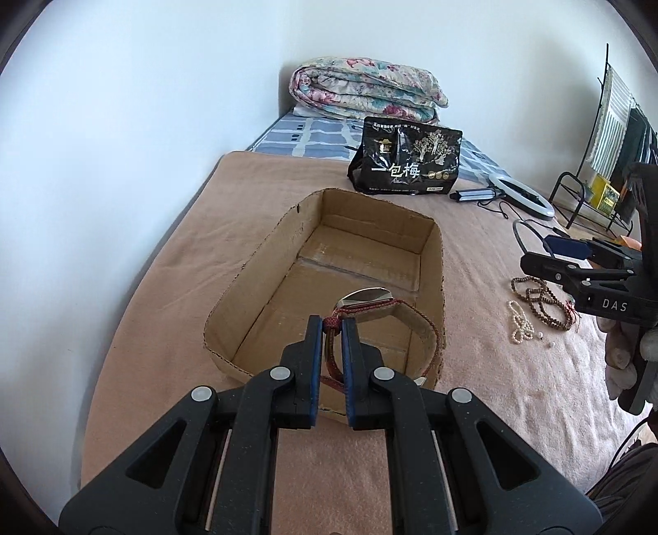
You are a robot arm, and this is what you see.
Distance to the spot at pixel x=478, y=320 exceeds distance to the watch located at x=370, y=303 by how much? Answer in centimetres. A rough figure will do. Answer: 14 centimeters
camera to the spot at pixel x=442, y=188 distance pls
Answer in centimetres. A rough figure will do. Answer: 51 centimeters
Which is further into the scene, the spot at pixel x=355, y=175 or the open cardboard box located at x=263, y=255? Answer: the spot at pixel x=355, y=175
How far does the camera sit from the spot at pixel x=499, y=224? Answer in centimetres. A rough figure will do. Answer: 47 centimeters
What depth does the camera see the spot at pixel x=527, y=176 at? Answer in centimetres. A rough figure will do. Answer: 161 centimeters
